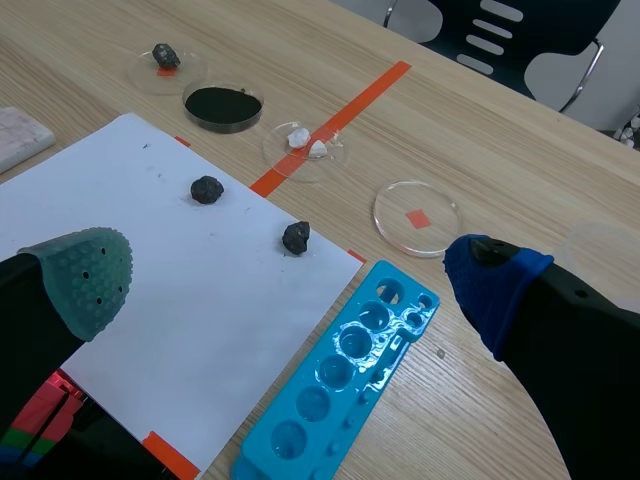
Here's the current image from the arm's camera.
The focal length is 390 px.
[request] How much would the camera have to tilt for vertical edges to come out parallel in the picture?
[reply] 56 degrees
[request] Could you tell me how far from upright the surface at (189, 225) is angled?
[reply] 90 degrees
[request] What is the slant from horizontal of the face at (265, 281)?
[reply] 0 degrees
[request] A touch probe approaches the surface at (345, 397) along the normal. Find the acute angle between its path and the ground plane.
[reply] 86 degrees
